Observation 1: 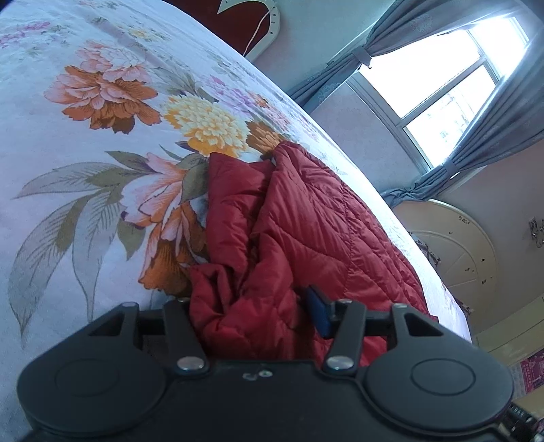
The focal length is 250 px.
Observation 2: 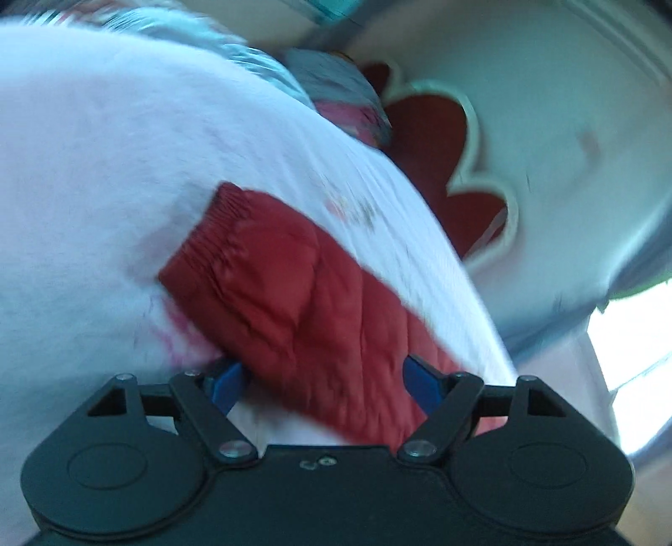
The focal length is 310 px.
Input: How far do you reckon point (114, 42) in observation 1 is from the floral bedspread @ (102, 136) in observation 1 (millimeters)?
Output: 210
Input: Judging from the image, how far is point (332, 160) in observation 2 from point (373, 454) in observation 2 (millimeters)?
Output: 380
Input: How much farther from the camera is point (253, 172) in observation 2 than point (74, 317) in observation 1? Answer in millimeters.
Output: 162
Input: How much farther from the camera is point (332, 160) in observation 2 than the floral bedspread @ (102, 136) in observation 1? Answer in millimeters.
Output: 240
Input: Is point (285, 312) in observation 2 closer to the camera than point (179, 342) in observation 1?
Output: no
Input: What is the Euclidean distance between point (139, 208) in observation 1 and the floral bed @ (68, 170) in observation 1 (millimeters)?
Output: 54
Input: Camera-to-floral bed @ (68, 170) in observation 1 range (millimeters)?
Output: 114
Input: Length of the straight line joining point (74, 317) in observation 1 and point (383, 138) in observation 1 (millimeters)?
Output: 1650
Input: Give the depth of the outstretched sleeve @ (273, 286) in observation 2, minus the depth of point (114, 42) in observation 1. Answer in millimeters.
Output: -66
